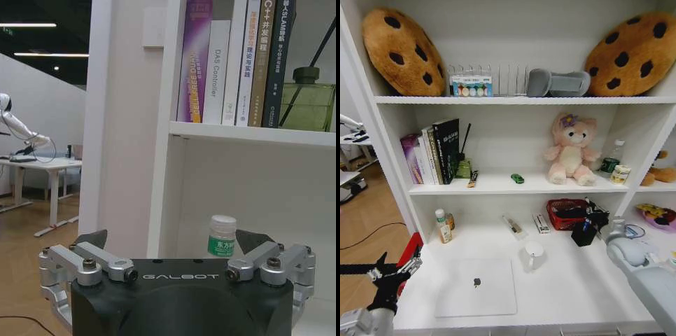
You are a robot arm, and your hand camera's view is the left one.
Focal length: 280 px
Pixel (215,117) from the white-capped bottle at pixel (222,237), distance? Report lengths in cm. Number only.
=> 18.9
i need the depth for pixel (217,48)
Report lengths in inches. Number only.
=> 17.4
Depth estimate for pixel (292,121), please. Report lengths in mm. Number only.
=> 483
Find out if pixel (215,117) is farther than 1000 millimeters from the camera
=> No.
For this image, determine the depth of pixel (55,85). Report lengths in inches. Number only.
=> 191.6
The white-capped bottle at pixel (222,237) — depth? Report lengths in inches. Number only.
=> 16.5
